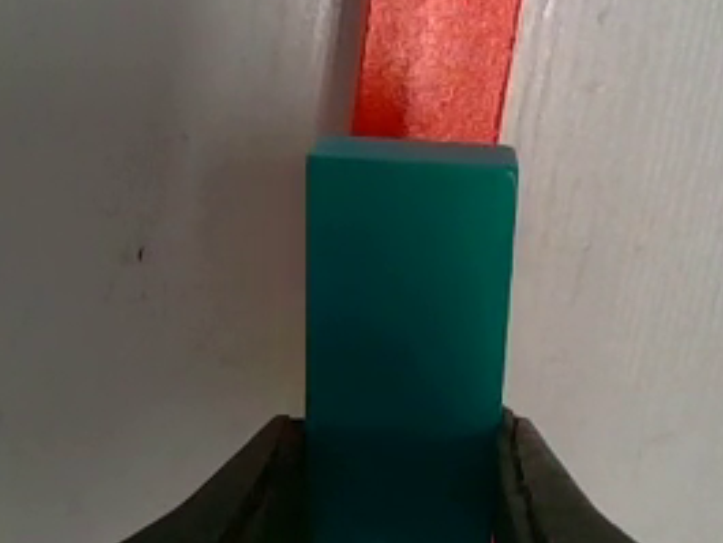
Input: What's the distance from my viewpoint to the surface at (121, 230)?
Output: 20.5 centimeters
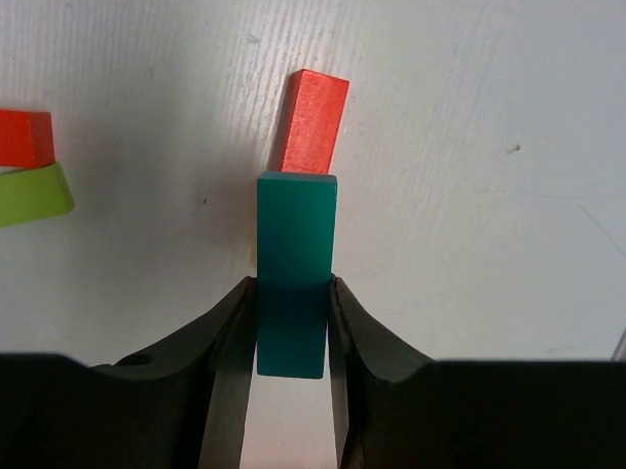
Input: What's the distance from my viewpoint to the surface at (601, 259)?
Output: 30.5 centimeters
